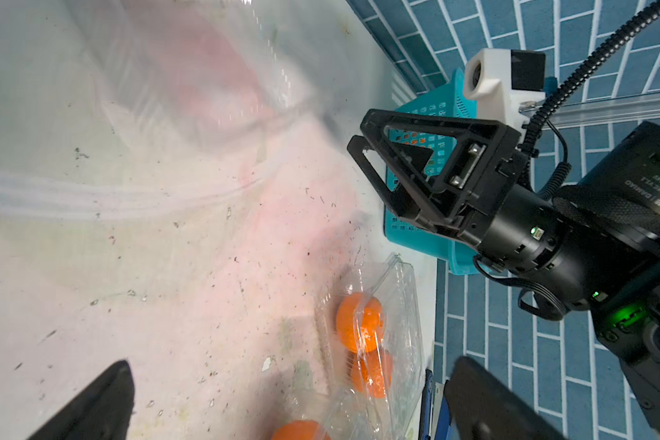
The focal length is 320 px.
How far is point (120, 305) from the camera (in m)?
0.196
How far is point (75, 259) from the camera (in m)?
0.179
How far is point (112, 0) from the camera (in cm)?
19.7
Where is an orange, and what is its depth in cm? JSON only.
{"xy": [371, 322], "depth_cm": 35.5}
